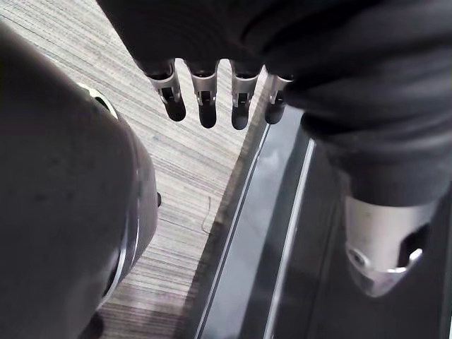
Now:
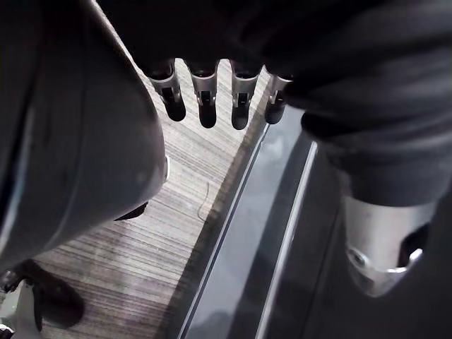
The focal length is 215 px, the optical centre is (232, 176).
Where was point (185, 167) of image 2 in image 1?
[186, 184]
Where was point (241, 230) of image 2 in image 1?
[243, 243]
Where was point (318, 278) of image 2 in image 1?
[318, 281]
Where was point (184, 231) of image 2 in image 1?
[190, 245]
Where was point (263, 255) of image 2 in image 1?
[265, 264]
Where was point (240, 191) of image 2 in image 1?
[240, 206]
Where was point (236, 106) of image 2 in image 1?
on the gripper
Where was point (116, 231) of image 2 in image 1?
hidden
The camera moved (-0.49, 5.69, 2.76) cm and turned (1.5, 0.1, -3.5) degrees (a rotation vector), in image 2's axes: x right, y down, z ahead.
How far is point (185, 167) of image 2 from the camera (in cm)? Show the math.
In image 1: (186, 184)
Lens distortion: small
Without the rotation = (186, 184) rotated by (-1.5, -0.1, 3.5) degrees = (185, 187)
Shift in y = 187 - 167 = 20 px
Pixels from centre = 187 - 176 = 11 px
Depth = (focal length * move down - pixels from centre * move ahead) / shift = (215 * 5.69 - 11 * 2.76) / 20 = (1223.35 - 30.36) / 20 = 1192.99 / 20 = 59.6 cm
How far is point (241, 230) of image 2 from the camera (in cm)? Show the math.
In image 1: (243, 243)
Lens distortion: small
Without the rotation = (243, 243) rotated by (-1.5, -0.1, 3.5) degrees = (238, 250)
Shift in y = 250 - 230 = 20 px
Pixels from centre = 250 - 176 = 74 px
Depth = (focal length * move down - pixels from centre * move ahead) / shift = (215 * 5.69 - 74 * 2.76) / 20 = (1223.35 - 204.24) / 20 = 1019.11 / 20 = 51.0 cm
